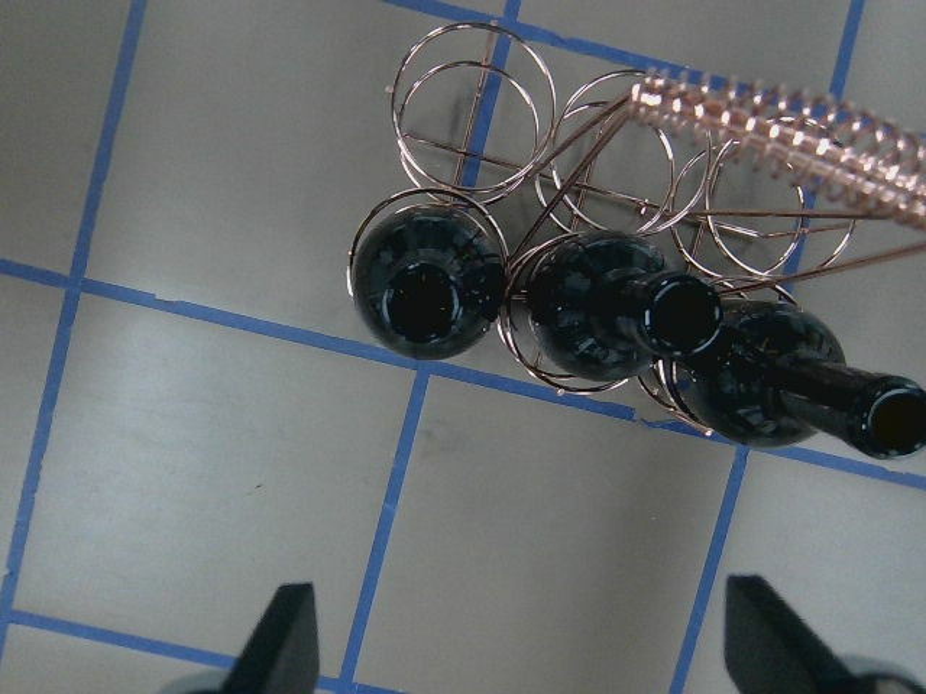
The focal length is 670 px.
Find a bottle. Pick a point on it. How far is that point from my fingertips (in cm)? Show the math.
Where the fingertips would meet: pixel (515, 589), depth: about 16.0 cm
Bottle: pixel (609, 310), depth: about 27.6 cm
Ahead = object depth - fingertip depth = 27.6 - 16.0 = 11.6 cm
Right of the fingertips: about 4.7 cm
Down from the fingertips: about -7.3 cm
Distance = sqrt(ahead^2 + right^2 + down^2) = sqrt(11.6^2 + 4.7^2 + (-7.3)^2) = 14.5 cm
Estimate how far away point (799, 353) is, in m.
0.294
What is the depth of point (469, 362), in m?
0.472
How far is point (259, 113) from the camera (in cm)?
45.5
